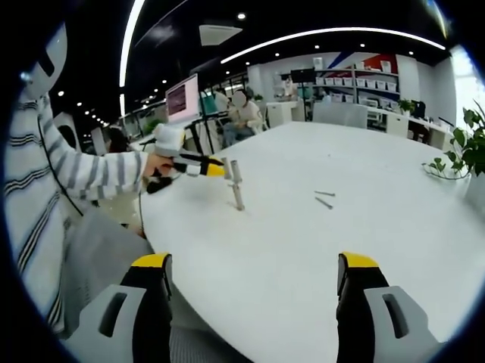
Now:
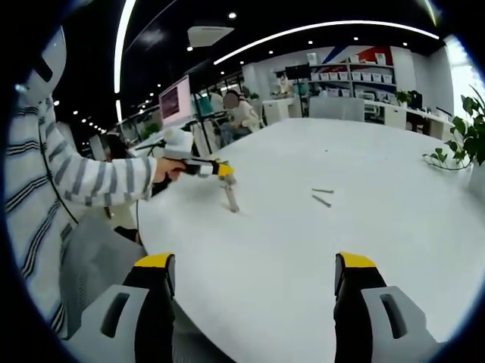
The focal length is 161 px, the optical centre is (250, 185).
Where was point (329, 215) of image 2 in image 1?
[330, 217]
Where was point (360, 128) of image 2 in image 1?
[362, 134]
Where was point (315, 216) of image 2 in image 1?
[317, 217]
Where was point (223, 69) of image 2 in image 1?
[229, 69]
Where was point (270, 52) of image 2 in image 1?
[277, 54]
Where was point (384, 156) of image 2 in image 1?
[385, 163]
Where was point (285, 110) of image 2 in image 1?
[288, 113]
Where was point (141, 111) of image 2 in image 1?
[144, 106]
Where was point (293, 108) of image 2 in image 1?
[296, 111]
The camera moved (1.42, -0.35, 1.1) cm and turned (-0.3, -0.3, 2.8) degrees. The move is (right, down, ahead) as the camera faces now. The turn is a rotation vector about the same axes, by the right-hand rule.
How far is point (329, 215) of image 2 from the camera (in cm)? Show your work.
Match in image 1: (330, 217)
Lens distortion: too large to triangulate
Depth: about 27.2 cm
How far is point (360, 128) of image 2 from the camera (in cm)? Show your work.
Match in image 1: (362, 134)
Lens distortion: too large to triangulate
Depth: about 69.1 cm
